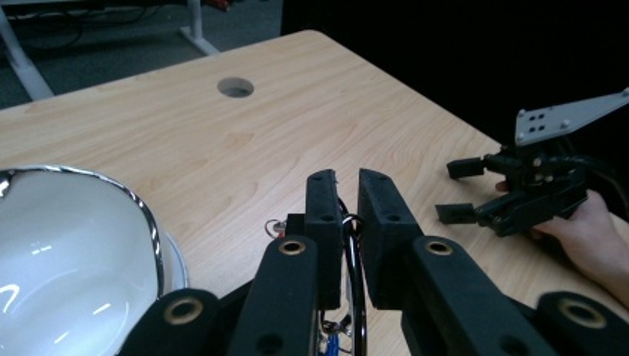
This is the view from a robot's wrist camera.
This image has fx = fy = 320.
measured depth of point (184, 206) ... 305 mm
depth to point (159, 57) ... 1557 mm
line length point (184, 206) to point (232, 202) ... 44 mm
